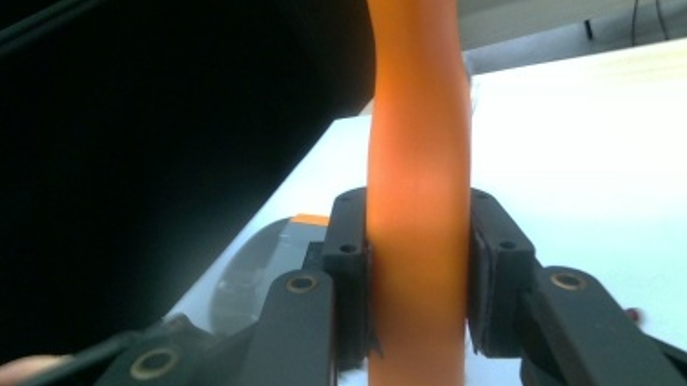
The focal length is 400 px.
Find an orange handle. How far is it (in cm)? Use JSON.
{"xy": [420, 133], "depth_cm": 7.9}
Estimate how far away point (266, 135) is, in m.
1.291
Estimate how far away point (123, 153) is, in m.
0.998
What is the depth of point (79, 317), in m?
0.936
